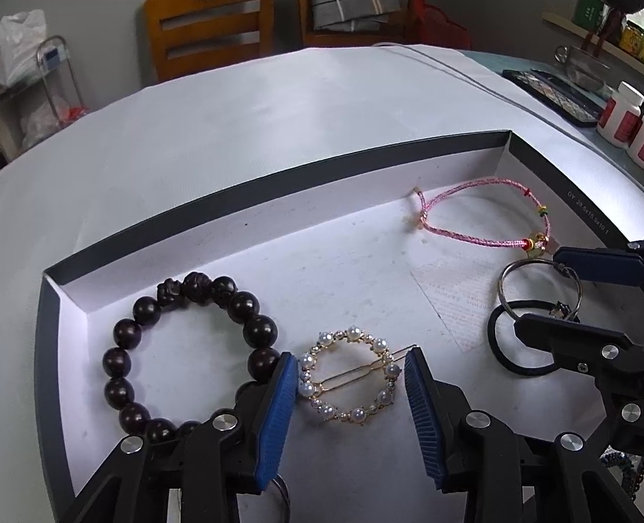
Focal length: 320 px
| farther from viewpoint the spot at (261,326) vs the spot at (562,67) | The spot at (562,67) |
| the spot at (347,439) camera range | 0.111 m |
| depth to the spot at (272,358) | 0.121 m |
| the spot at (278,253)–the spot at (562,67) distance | 0.753 m |
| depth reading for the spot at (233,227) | 0.157 m |
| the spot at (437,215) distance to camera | 0.184 m |
